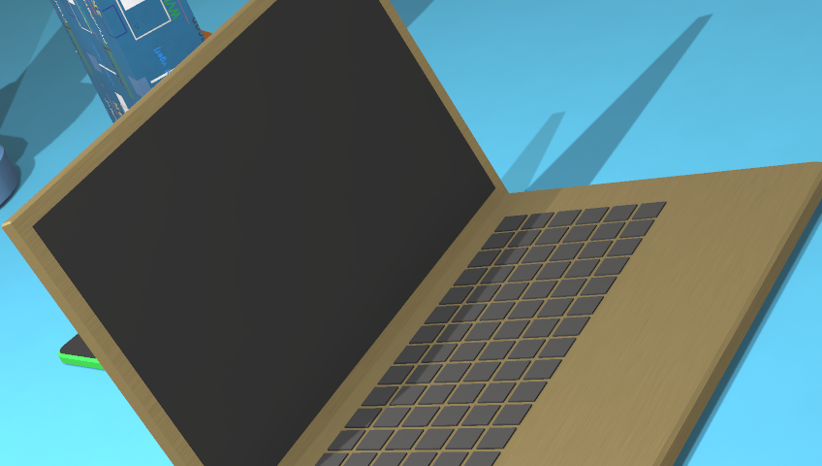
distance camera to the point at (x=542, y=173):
1.215 m
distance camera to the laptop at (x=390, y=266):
1.084 m
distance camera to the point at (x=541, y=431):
0.929 m
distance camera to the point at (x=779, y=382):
0.908 m
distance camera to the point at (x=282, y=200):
1.031 m
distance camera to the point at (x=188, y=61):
1.004 m
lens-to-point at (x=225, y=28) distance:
1.030 m
